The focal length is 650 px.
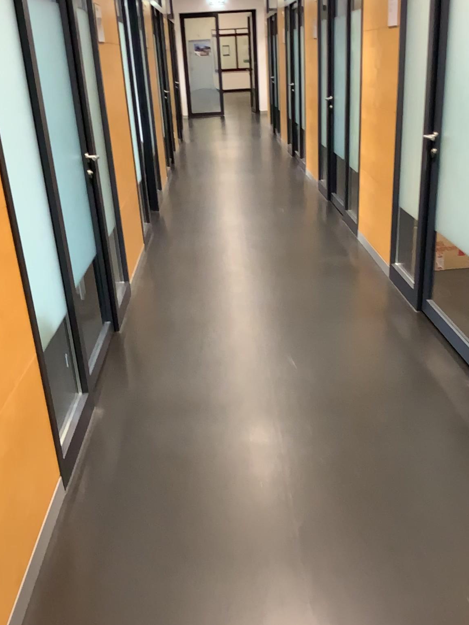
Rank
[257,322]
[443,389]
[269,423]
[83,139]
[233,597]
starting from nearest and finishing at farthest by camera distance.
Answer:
[233,597]
[269,423]
[443,389]
[83,139]
[257,322]

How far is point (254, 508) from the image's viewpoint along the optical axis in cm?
227

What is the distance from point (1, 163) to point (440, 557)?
1787 mm

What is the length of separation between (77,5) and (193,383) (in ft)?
6.56

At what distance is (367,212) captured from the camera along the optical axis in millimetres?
4768

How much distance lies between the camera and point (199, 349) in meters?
3.55

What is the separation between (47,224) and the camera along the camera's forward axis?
2465 mm

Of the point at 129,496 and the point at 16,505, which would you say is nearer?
the point at 16,505

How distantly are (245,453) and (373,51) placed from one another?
329 centimetres

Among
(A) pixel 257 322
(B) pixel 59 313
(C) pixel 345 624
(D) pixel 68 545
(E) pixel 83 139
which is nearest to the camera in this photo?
(C) pixel 345 624

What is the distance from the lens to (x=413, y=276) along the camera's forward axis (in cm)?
406

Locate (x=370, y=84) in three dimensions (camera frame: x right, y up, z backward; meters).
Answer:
(0.98, 1.64, -4.68)

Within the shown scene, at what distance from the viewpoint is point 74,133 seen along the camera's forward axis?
3.45 m

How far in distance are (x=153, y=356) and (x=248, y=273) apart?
1.42 m

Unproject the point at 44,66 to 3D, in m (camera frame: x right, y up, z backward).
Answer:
(-0.89, 1.15, -3.07)

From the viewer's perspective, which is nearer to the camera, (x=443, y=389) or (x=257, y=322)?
(x=443, y=389)

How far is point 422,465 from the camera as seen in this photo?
2444 mm

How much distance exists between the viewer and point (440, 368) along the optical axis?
320cm

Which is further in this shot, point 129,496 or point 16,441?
point 129,496

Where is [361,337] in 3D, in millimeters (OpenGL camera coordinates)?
(709, -141, -3598)

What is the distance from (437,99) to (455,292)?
1105 mm

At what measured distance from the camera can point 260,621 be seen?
180 centimetres

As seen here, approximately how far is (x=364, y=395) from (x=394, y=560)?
1071 mm
